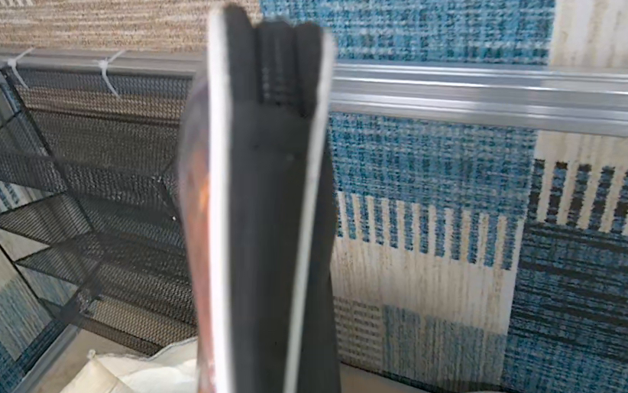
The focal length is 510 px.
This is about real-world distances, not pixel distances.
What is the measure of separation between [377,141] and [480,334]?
0.764 ft

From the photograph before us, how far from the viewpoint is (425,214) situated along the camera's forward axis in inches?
19.85

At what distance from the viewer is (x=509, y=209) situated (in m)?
0.466

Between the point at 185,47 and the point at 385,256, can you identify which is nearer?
the point at 185,47

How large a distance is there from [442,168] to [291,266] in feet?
1.312

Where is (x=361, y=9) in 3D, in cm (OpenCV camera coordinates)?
(3.3, -13.0, 39.9)

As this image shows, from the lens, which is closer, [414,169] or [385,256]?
[414,169]

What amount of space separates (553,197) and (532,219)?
2.8 cm

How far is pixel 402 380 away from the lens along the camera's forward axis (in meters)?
0.658

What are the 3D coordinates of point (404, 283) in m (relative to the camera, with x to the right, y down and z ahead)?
(0.093, 0.087, 0.569)

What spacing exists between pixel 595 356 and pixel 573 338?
0.026 m

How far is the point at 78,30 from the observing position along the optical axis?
0.520 m

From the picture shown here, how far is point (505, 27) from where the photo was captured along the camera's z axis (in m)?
0.371

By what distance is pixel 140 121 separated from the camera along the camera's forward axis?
0.516 metres

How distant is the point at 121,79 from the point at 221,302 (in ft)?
1.508

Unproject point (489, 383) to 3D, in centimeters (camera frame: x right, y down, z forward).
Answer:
(19.1, 19.5, 60.0)

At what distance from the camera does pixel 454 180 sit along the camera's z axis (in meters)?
0.468

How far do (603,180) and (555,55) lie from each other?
105 mm

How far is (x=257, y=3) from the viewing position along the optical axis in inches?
16.78

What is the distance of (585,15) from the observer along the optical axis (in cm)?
35.0
